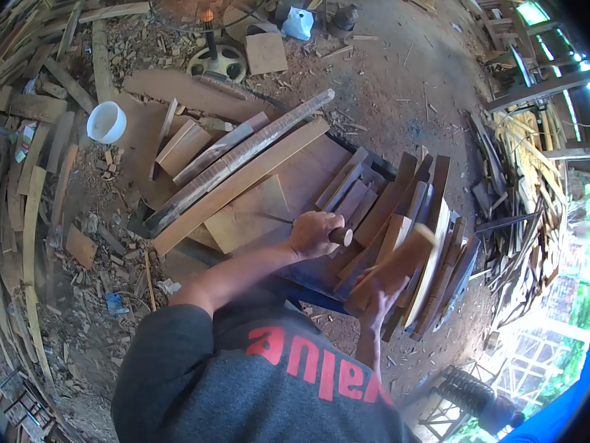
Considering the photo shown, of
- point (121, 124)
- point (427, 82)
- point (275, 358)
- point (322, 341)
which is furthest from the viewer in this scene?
point (427, 82)

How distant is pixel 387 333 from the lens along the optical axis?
25.03 inches

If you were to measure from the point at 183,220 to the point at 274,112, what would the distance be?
1.272 ft

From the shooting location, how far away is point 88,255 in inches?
38.88

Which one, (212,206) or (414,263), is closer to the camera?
(414,263)

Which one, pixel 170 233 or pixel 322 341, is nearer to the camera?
pixel 322 341

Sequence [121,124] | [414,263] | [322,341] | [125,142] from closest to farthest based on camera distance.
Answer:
1. [322,341]
2. [414,263]
3. [121,124]
4. [125,142]

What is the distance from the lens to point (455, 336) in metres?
1.771

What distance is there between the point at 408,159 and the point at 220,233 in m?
0.635

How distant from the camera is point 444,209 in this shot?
618 millimetres

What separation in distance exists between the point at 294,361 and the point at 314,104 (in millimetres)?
618

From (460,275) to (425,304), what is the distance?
0.581 ft

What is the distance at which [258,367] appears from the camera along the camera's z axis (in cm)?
17.5

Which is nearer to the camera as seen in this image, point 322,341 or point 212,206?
point 322,341

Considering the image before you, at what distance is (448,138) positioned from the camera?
162.0cm

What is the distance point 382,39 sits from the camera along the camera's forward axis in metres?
1.458

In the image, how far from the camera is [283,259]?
41.1 cm

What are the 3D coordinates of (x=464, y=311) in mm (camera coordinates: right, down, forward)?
(1845, 951, 1789)

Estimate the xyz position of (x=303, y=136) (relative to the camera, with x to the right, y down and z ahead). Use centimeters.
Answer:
(2.5, -23.4, 59.8)

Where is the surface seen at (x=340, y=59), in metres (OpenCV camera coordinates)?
(0.352, -1.186, 1.334)

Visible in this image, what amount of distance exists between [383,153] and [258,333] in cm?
149.1

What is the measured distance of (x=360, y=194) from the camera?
639mm

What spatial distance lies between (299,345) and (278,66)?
1491 millimetres
